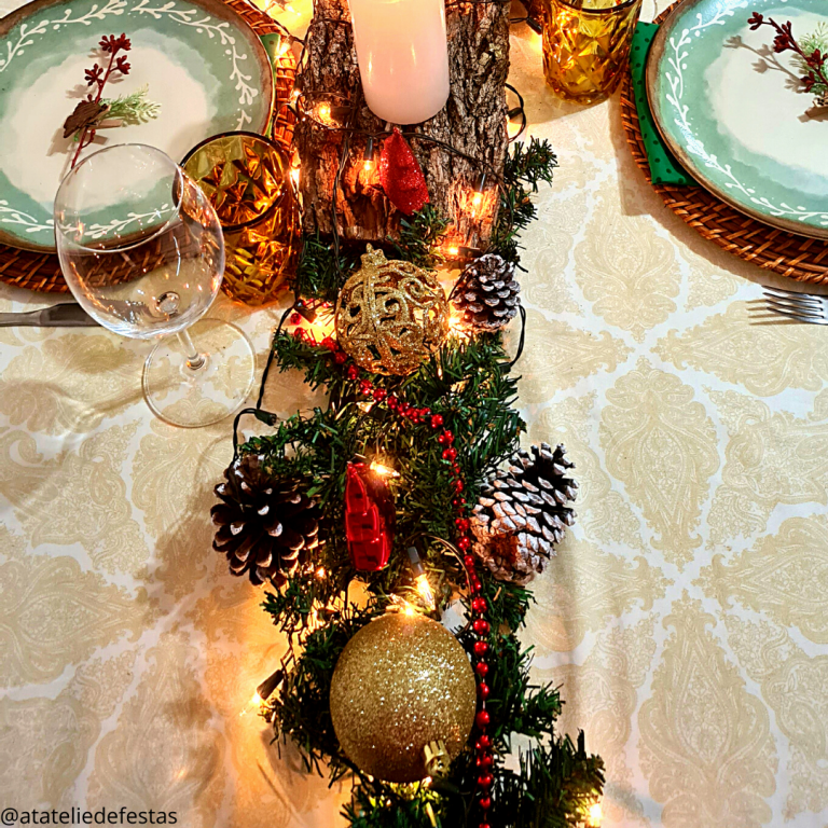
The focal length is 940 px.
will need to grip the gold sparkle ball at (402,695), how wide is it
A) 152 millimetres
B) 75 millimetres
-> B
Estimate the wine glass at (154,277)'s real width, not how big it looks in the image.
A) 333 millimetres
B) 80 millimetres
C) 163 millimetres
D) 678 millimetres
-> B
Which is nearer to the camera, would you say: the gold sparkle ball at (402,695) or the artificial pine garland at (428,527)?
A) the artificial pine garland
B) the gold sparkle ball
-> B
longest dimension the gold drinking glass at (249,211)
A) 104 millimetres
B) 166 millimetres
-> A
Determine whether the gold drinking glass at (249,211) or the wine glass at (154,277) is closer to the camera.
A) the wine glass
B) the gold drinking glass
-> A
